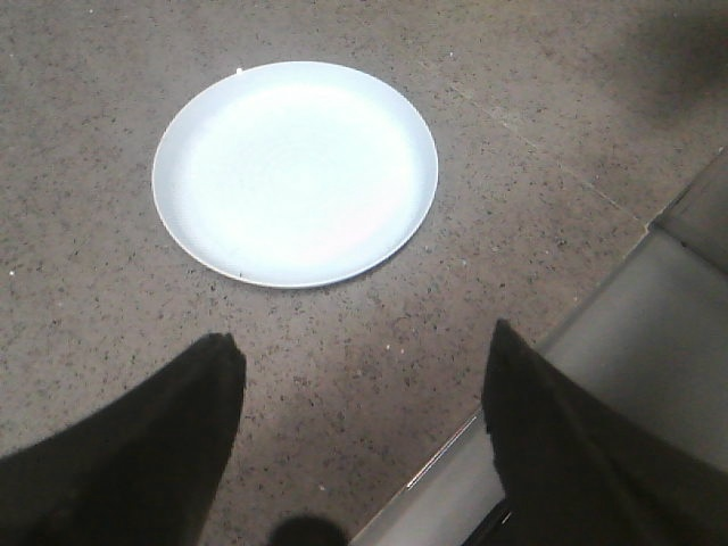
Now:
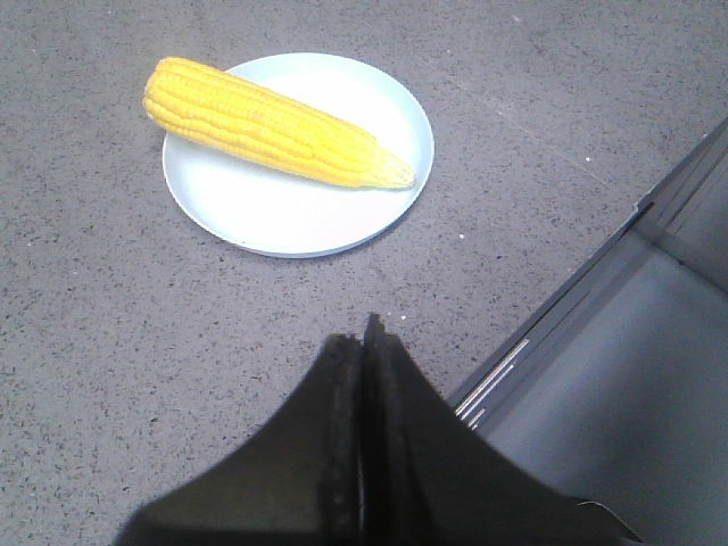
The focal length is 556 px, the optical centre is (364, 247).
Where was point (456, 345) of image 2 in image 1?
[457, 381]
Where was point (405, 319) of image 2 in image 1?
[404, 352]
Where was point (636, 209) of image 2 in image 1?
[646, 232]
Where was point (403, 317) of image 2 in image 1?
[402, 351]
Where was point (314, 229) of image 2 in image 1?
[309, 255]
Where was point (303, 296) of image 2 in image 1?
[298, 328]
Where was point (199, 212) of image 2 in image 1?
[189, 238]
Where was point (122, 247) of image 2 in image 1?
[108, 275]
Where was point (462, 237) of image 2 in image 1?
[464, 263]
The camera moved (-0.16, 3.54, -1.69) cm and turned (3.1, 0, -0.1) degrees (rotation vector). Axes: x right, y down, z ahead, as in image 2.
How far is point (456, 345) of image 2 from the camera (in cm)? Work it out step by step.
Same point in image 1: (457, 381)
Lens distortion: small
Without the rotation = (457, 381) rotated by (-3.1, 0, 0.1) degrees = (458, 413)
Disparity in y = 413 - 345 = 68 px
Pixels from centre = 413 - 247 = 166 px
Depth = (focal length * move down - pixels from centre * move ahead) / disparity = (556 * 3.54 - 166 * (-1.69)) / 68 = (1968.24 - (-280.54)) / 68 = 2248.78 / 68 = 33.1 cm
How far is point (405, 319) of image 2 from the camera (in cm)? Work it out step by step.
Same point in image 1: (404, 352)
Lens distortion: small
Without the rotation = (404, 352) rotated by (-3.1, 0, 0.1) degrees = (404, 384)
Disparity in y = 384 - 319 = 65 px
Pixels from centre = 384 - 247 = 137 px
Depth = (focal length * move down - pixels from centre * move ahead) / disparity = (556 * 3.54 - 137 * (-1.69)) / 65 = (1968.24 - (-231.53)) / 65 = 2199.77 / 65 = 33.8 cm
